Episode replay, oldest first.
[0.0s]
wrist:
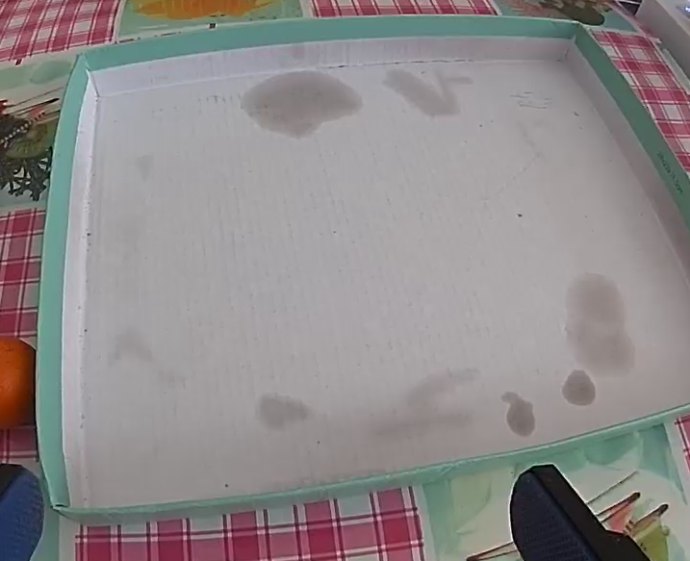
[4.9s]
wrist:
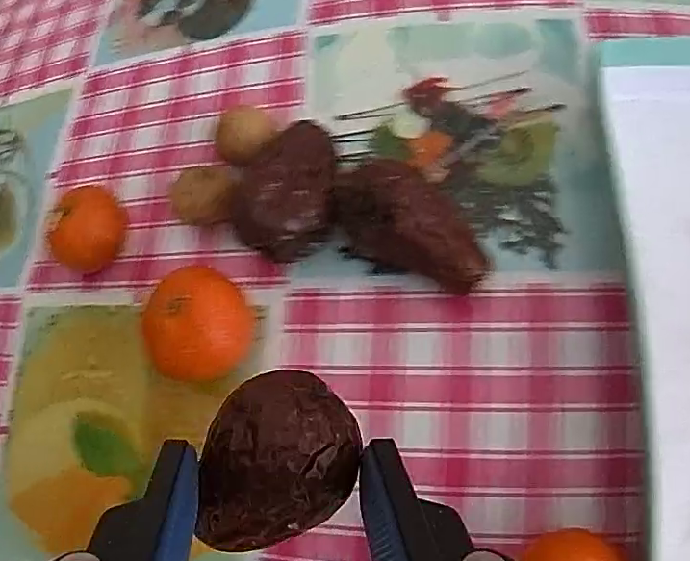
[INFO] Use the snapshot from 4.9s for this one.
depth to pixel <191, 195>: 208 millimetres.
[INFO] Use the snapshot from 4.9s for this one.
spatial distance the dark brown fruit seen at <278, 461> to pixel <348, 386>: 81 millimetres.
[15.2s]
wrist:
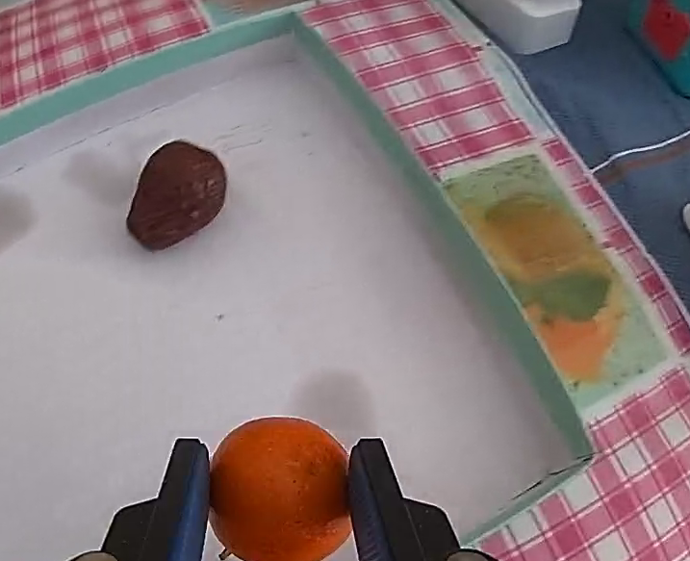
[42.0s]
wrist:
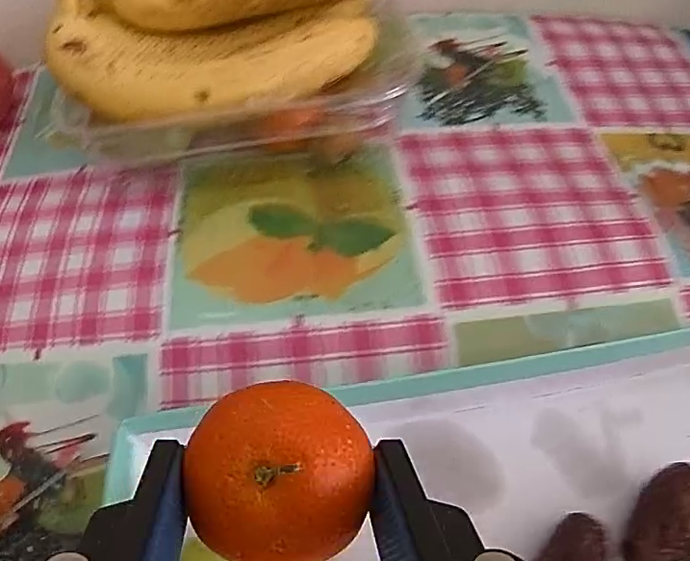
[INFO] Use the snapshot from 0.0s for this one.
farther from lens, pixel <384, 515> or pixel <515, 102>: Pixel <515, 102>.
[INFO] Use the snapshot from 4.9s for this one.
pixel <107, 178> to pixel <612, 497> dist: 237 millimetres.
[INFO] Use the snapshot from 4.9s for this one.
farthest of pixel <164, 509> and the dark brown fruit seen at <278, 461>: The dark brown fruit seen at <278, 461>.
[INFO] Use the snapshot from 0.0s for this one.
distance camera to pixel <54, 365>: 189 millimetres.
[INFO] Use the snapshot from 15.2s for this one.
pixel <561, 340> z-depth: 222 millimetres.
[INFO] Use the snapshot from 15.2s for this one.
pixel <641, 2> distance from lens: 306 millimetres.
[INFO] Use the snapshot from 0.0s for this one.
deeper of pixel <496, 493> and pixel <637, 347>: Pixel <637, 347>.
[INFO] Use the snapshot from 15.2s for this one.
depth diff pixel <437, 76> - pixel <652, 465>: 84 millimetres.
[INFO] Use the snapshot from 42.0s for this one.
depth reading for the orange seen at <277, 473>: 100 millimetres.
